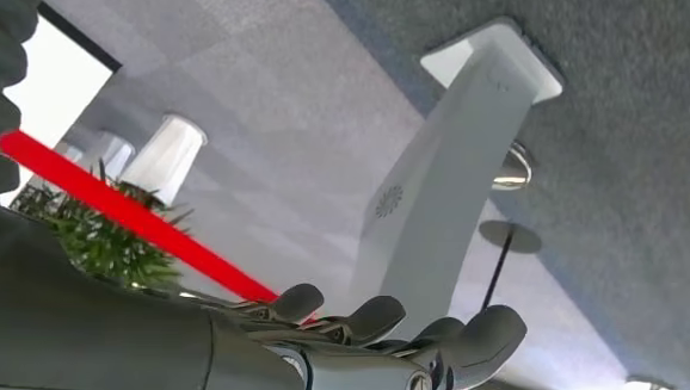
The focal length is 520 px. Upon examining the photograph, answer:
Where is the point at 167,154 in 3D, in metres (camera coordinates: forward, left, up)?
(2.694, 0.915, 0.208)

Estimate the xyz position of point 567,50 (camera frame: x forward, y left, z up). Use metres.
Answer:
(1.276, -0.559, 0.362)

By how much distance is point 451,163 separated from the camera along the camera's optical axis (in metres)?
1.225

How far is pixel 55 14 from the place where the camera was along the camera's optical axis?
2348mm

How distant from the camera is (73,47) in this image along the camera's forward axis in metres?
2.415

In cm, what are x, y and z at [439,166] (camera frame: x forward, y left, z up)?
(120.2, -22.3, 6.6)

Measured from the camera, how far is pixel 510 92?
4.416 ft

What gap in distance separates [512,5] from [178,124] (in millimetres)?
2028

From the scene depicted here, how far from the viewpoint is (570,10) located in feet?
3.845

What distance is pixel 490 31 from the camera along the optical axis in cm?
129.5

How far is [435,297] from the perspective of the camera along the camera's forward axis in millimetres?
1161

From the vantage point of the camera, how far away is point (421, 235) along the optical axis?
1.156 m

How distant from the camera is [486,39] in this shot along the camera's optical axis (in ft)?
4.347
